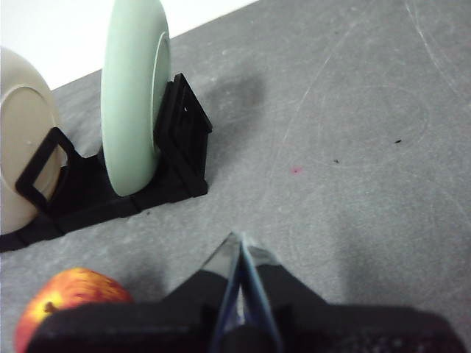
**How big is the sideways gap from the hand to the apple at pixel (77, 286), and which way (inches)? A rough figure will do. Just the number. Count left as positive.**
4

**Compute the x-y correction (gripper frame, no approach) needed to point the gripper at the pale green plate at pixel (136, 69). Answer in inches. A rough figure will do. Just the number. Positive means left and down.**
[3, -2]

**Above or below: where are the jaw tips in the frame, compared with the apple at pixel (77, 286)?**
above

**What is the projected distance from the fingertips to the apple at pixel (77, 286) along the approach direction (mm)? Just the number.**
63

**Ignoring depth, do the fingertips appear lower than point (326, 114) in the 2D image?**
yes

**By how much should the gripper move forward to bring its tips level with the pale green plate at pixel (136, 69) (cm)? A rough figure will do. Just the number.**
13

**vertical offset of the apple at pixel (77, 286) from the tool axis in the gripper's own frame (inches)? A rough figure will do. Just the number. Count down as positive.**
3

